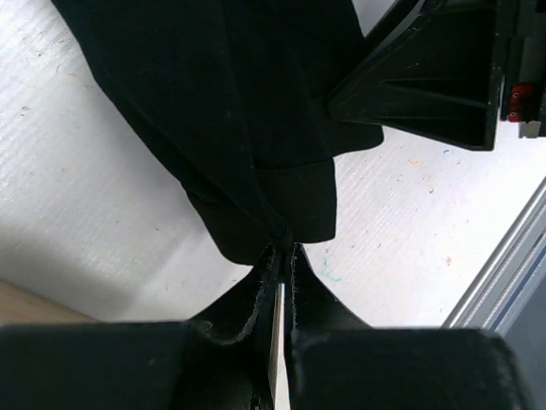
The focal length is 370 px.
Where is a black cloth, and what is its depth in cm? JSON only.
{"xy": [218, 56], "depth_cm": 14.4}
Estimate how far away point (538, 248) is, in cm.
36.9
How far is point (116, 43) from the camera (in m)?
0.135
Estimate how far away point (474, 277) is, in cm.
33.0
